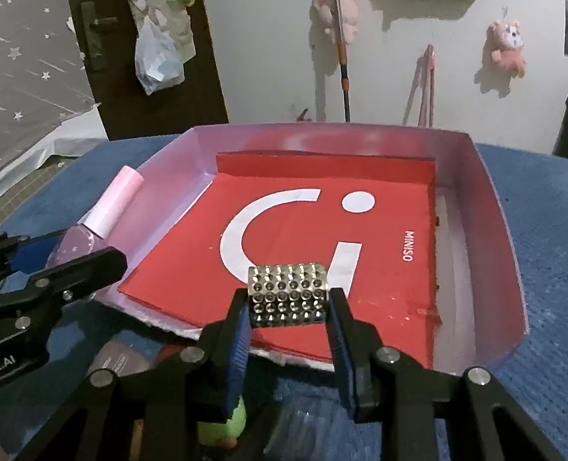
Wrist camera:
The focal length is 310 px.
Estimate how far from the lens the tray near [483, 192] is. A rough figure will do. Around 198 mm
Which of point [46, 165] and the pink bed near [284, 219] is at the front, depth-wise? Not in this picture
